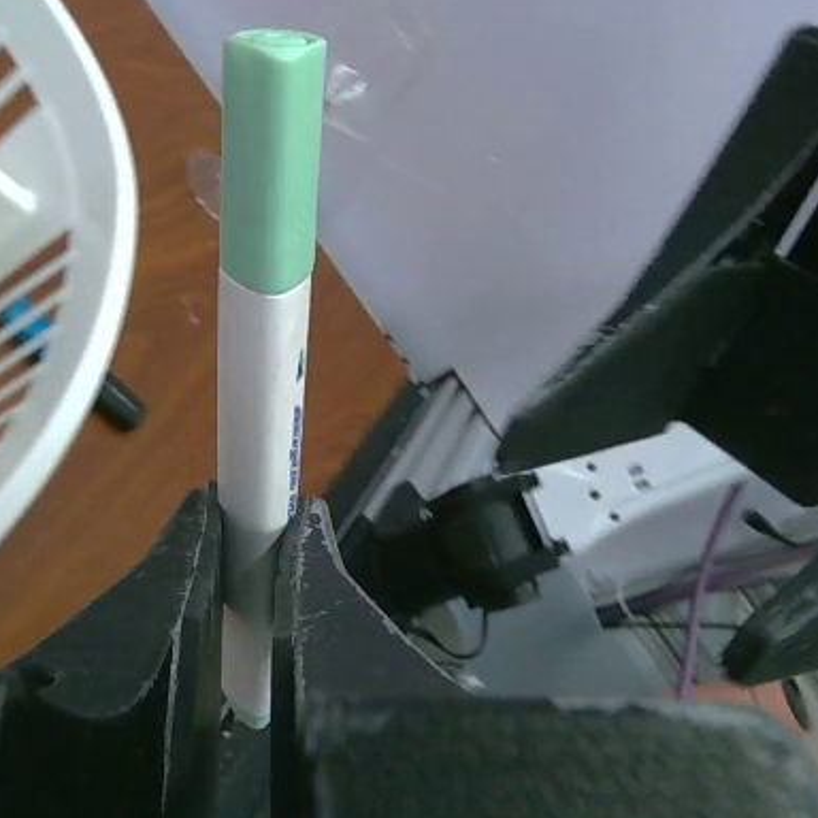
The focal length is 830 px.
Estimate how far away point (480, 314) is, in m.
0.848
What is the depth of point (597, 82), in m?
0.712
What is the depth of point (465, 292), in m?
0.845
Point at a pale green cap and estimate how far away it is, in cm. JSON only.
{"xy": [271, 67], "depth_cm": 9.2}
